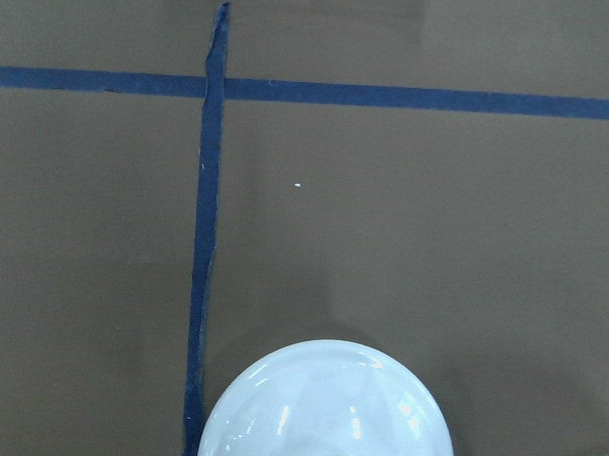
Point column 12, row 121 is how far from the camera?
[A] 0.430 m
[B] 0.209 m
[B]

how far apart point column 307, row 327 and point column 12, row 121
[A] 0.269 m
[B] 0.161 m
[B]

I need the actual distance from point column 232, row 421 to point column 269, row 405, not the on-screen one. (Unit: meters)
0.017 m

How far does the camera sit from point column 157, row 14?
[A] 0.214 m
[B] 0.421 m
[A]

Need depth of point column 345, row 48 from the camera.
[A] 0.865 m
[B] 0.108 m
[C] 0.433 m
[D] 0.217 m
[D]

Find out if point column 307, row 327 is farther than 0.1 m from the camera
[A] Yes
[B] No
[A]

